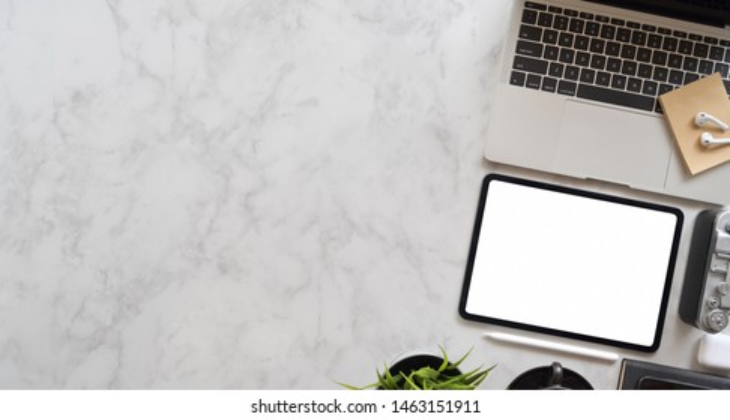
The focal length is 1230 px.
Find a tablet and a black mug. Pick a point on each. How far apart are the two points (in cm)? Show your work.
Tablet: at (571, 263), depth ~ 150.2 cm
Black mug: at (550, 380), depth ~ 144.1 cm
Difference in the image plane ~ 13.9 cm
Depth difference = 150.2 - 144.1 = 6.1 cm
Straight-line distance = sqrt(difference in the image plane**2 + depth difference**2) = sqrt(13.9**2 + 6.1**2) = 15.2 cm
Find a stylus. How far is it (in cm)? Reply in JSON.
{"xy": [553, 347], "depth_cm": 150.6}
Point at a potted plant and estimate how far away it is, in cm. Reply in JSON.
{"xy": [427, 374], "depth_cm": 134.5}
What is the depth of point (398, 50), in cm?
151.3
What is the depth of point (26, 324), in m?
1.529
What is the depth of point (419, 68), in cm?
151.3
